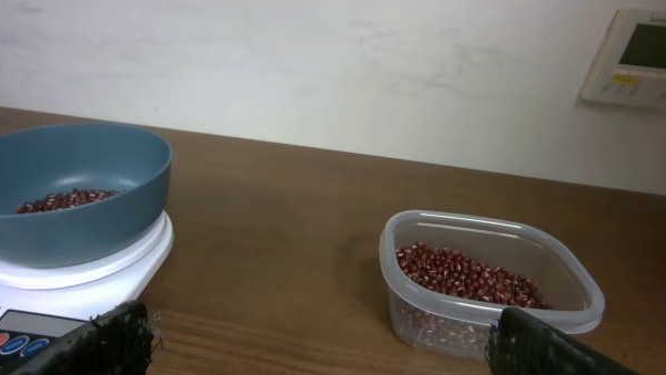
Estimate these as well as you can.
range to the point at (x=33, y=102): 634 millimeters
camera range to the point at (x=292, y=142): 628 millimeters
the point at (x=425, y=273) depth: 309 millimeters
the point at (x=328, y=352) depth value: 281 millimeters
which farther the point at (x=353, y=101) or the point at (x=221, y=261): The point at (x=353, y=101)
